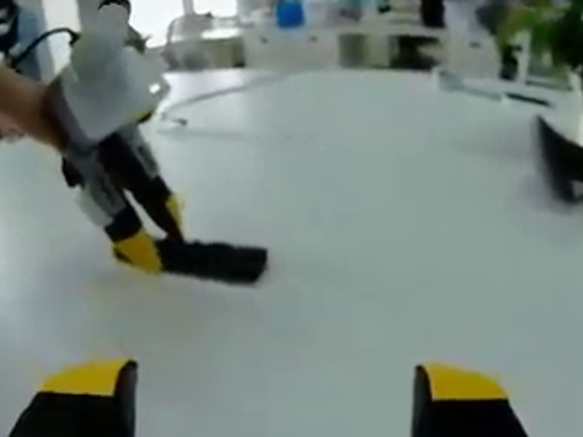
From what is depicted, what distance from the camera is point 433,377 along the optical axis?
0.097 m

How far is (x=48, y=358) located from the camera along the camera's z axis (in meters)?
0.232

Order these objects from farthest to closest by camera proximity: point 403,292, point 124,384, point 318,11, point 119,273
point 318,11
point 119,273
point 403,292
point 124,384

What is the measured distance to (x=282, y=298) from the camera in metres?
0.289

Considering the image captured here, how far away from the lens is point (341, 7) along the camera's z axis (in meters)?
2.932

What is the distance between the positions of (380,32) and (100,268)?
9.218 ft

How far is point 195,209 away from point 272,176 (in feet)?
0.361

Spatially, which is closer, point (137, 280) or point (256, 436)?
point (256, 436)

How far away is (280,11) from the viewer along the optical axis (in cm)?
288.1

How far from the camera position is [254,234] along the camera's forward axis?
36.4cm

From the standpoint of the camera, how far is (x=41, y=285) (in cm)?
30.5

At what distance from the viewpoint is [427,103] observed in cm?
70.2

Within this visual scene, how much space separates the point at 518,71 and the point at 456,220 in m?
2.363

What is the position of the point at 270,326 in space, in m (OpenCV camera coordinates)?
(-0.015, 0.079, 0.265)

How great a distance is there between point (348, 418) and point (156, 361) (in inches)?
5.29

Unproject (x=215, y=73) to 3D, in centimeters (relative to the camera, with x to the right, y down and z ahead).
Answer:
(-24.7, -47.3, 114.0)

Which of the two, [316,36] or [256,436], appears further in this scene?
[316,36]

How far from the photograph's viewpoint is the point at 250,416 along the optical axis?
0.203 m

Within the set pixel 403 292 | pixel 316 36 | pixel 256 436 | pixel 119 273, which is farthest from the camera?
pixel 316 36

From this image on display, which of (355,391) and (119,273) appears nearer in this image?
(355,391)

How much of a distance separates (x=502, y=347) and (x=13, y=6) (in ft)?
8.933

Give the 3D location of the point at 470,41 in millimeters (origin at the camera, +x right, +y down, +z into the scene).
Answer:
(1237, -1168, 2127)

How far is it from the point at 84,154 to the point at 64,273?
14.2 cm
